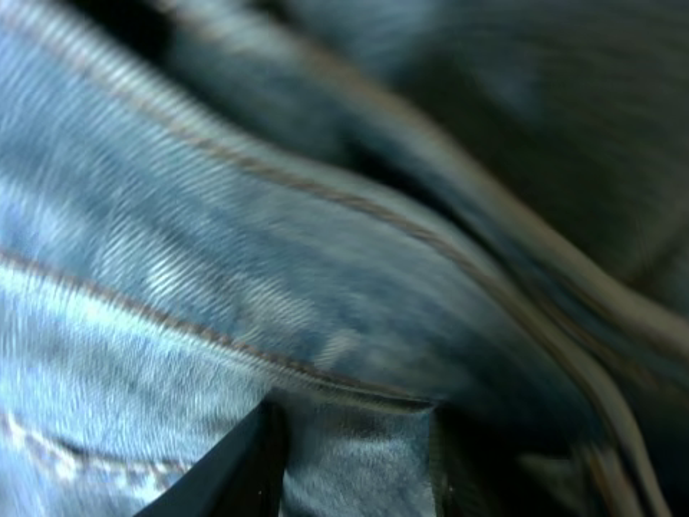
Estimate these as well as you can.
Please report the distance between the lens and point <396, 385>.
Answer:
8.9 cm.
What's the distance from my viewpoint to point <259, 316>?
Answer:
8.8 cm.
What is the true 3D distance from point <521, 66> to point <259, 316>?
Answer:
6.2 cm.
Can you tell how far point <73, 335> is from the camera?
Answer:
9.8 cm.
